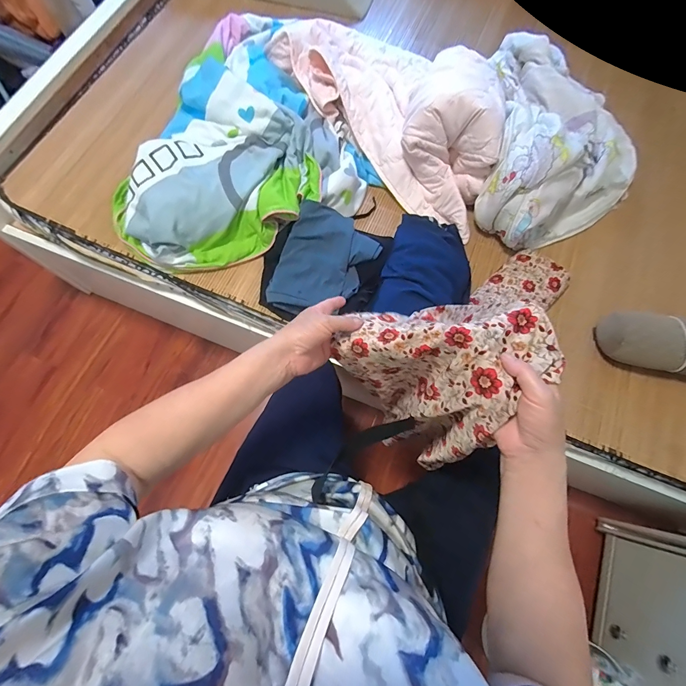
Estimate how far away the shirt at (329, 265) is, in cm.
75.6
